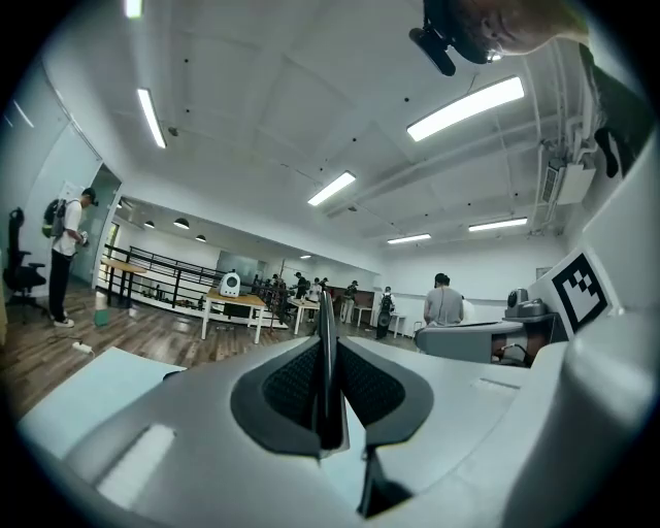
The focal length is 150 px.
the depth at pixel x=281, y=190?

149.9 in

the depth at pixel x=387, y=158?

91.8 in

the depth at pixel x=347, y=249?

194.6 in

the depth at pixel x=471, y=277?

131.8 in

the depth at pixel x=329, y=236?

181.4 in

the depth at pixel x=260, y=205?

137.7 in

